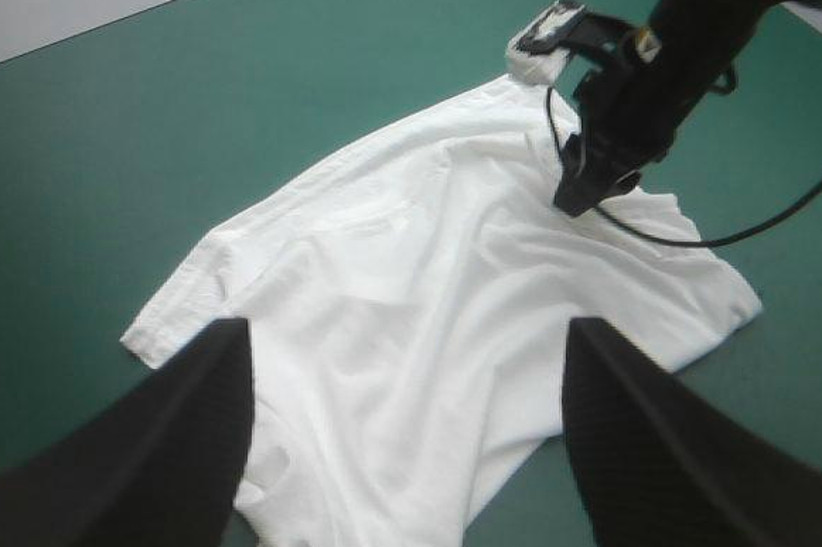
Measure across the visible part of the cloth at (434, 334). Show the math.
True size ≈ 28.7 cm
Endpoints: (304, 172), (530, 453)
Size in the image = √((530 - 304)² + (453 - 172)²) = 361 px
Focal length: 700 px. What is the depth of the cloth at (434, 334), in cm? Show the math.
Depth = focal length × true size / size in the image = 700 × 28.7 / 361 = 55.7 cm
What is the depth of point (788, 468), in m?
0.074
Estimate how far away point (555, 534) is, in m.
0.460
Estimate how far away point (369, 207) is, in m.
0.591
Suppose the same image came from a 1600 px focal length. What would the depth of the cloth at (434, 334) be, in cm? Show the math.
Depth = focal length × true size / size in the image = 1600 × 28.7 / 361 = 127.2 cm
